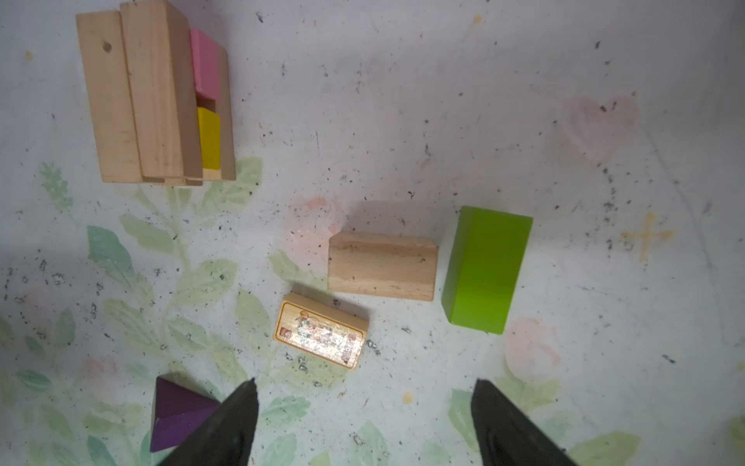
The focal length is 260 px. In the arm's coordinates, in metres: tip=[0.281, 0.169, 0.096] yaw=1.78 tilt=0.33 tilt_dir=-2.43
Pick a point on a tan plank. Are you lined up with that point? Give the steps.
Tan plank: at (376, 264)
Going straight down, the gripper lands at: (382, 301)
Offset right in the picture ≈ -0.002 m
Offset up in the picture ≈ 0.031 m
Picture right, in the arm's axes = (cos(yaw), sin(yaw)) = (cos(1.78), sin(1.78)) = (-0.208, 0.978)
Picture up, in the arm's axes = (-sin(yaw), cos(yaw)) = (-0.978, -0.208)
Move = offset right * picture right + offset up * picture up = -0.002 * (-0.208, 0.978) + 0.031 * (-0.978, -0.208) = (-0.030, -0.008) m
Goal = tip + move = (0.281, 0.169) + (-0.030, -0.008) = (0.251, 0.161) m
Distance to move = sqrt((-0.030)^2 + (-0.008)^2) = 0.031 m
Lined up (within 0.02 m)? 0.031 >= 0.02, so no
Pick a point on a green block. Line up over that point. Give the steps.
Green block: at (492, 233)
Going straight down, the gripper lands at: (382, 301)
Offset right in the picture ≈ 0.058 m
Offset up in the picture ≈ 0.048 m
Picture right, in the arm's axes = (cos(yaw), sin(yaw)) = (cos(1.78), sin(1.78)) = (-0.208, 0.978)
Picture up, in the arm's axes = (-sin(yaw), cos(yaw)) = (-0.978, -0.208)
Move = offset right * picture right + offset up * picture up = 0.058 * (-0.208, 0.978) + 0.048 * (-0.978, -0.208) = (-0.059, 0.047) m
Goal = tip + move = (0.281, 0.169) + (-0.059, 0.047) = (0.222, 0.216) m
Distance to move = sqrt((-0.059)^2 + 0.047^2) = 0.075 m
Already lined up (within 0.02 m)? 0.075 >= 0.02, so no
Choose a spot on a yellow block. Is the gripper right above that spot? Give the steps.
Yellow block: at (208, 117)
Going straight down, the gripper lands at: (382, 301)
Offset right in the picture ≈ -0.096 m
Offset up in the picture ≈ 0.106 m
Picture right, in the arm's axes = (cos(yaw), sin(yaw)) = (cos(1.78), sin(1.78)) = (-0.208, 0.978)
Picture up, in the arm's axes = (-sin(yaw), cos(yaw)) = (-0.978, -0.208)
Move = offset right * picture right + offset up * picture up = -0.096 * (-0.208, 0.978) + 0.106 * (-0.978, -0.208) = (-0.084, -0.116) m
Goal = tip + move = (0.281, 0.169) + (-0.084, -0.116) = (0.197, 0.053) m
Distance to move = sqrt((-0.084)^2 + (-0.116)^2) = 0.143 m
Lined up (within 0.02 m)? 0.143 >= 0.02, so no
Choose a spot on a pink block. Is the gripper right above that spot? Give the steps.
Pink block: at (205, 55)
Going straight down, the gripper lands at: (382, 301)
Offset right in the picture ≈ -0.095 m
Offset up in the picture ≈ 0.136 m
Picture right, in the arm's axes = (cos(yaw), sin(yaw)) = (cos(1.78), sin(1.78)) = (-0.208, 0.978)
Picture up, in the arm's axes = (-sin(yaw), cos(yaw)) = (-0.978, -0.208)
Move = offset right * picture right + offset up * picture up = -0.095 * (-0.208, 0.978) + 0.136 * (-0.978, -0.208) = (-0.113, -0.121) m
Goal = tip + move = (0.281, 0.169) + (-0.113, -0.121) = (0.168, 0.048) m
Distance to move = sqrt((-0.113)^2 + (-0.121)^2) = 0.166 m
Lined up (within 0.02 m)? 0.166 >= 0.02, so no
